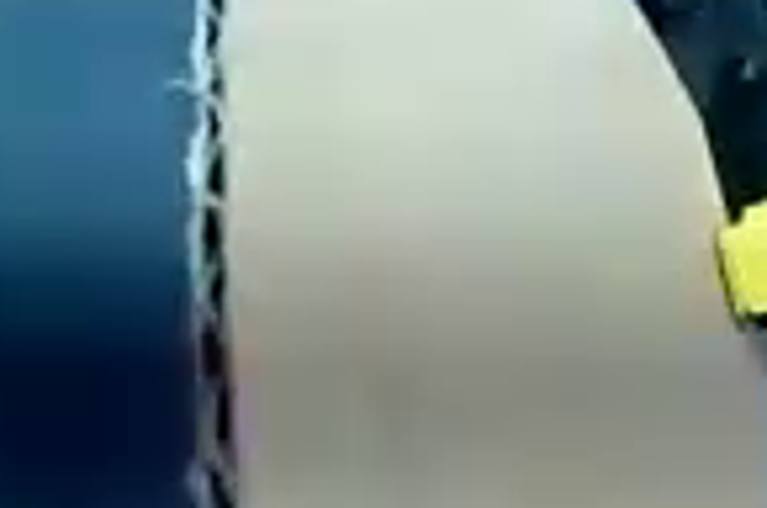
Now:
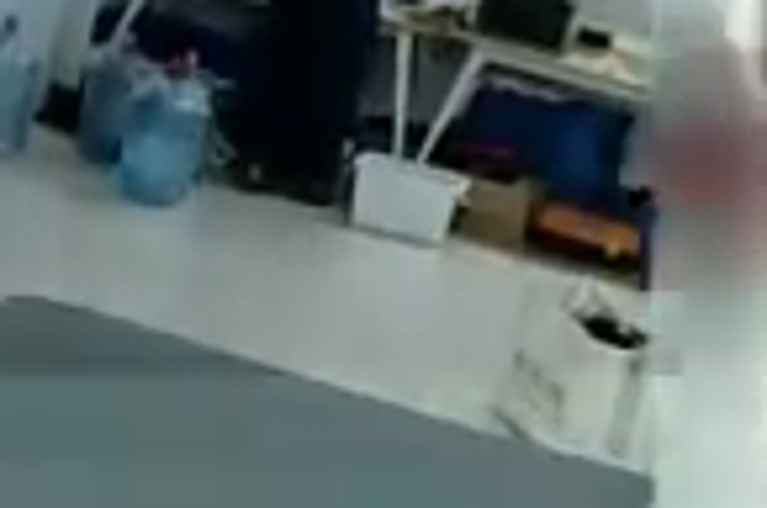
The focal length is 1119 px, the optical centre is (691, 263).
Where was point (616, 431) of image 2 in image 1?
hidden
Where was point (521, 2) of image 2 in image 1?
out of view
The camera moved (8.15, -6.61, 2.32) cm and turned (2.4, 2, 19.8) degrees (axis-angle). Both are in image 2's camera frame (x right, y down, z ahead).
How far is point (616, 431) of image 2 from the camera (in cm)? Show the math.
Match in image 1: hidden, so can't triangulate
Estimated depth ~ 224.4 cm
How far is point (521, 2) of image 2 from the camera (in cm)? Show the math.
Match in image 1: out of view, so can't triangulate
Estimated depth ~ 427.5 cm
